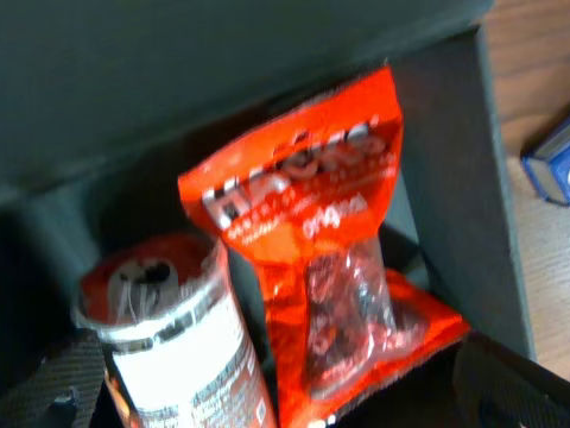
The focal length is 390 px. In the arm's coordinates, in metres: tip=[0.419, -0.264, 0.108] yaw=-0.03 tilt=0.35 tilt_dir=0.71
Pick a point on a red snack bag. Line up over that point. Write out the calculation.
Red snack bag: at (287, 194)
Going straight down, the gripper lands at: (228, 257)
Offset right in the image ~ 0.024 m
Offset up in the image ~ 0.027 m
Image right, in the arm's axes = (cos(yaw), sin(yaw)) = (cos(-0.03), sin(-0.03)) = (1.000, -0.030)
Image up, in the arm's axes = (-sin(yaw), cos(yaw)) = (0.030, 1.000)
Move = offset right * image right + offset up * image up = 0.024 * (1.000, -0.030) + 0.027 * (0.030, 1.000) = (0.025, 0.026) m
Target = tip + move = (0.419, -0.264) + (0.025, 0.026) = (0.444, -0.238) m
Length of the move = sqrt(0.025**2 + 0.026**2) = 0.036 m
Lined up before moving (within 0.02 m)? 0.036 >= 0.02, so no
